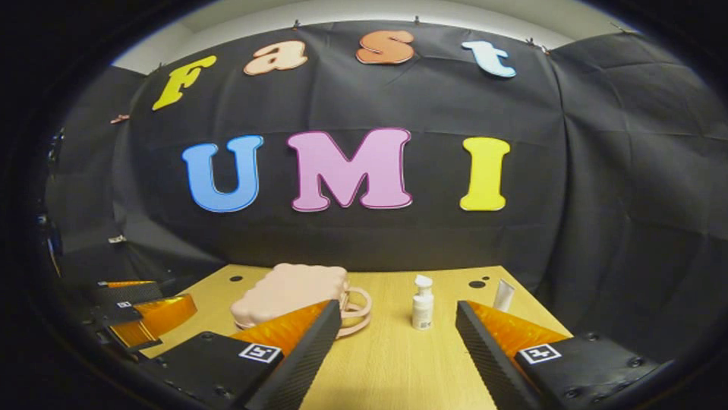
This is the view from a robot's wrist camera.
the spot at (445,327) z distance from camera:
0.485 metres
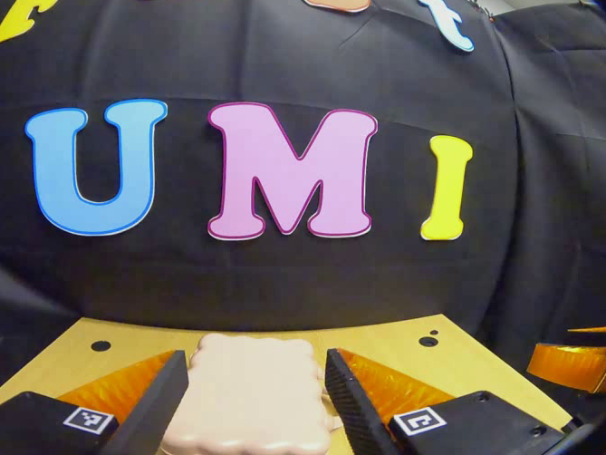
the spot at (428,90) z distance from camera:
0.622 metres
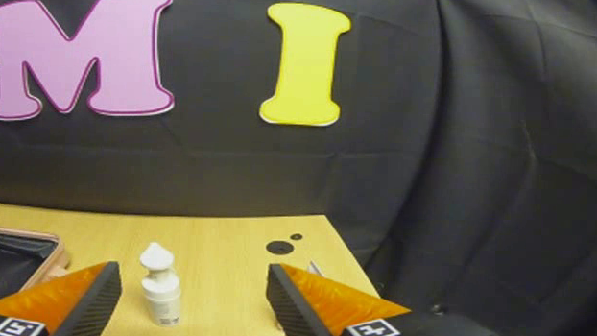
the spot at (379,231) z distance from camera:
0.808 metres
